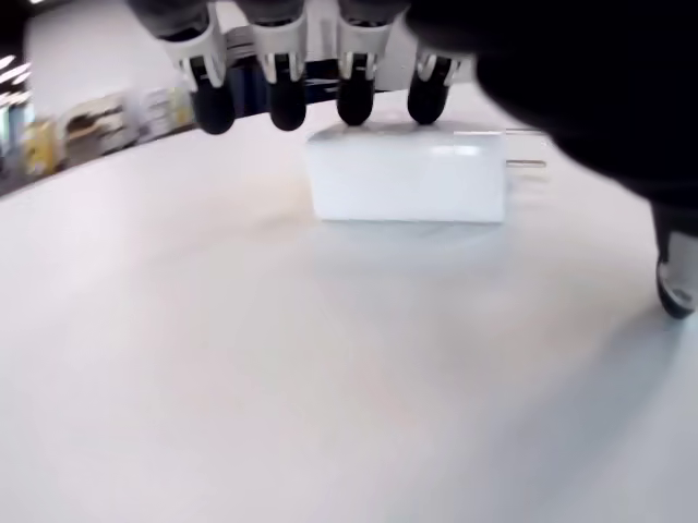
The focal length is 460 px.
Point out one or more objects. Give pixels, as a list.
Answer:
- charger [409, 174]

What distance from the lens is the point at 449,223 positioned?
15.8 centimetres

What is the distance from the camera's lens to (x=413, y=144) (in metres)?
0.15

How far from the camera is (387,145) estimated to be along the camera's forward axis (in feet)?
0.49

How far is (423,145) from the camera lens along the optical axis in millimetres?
147
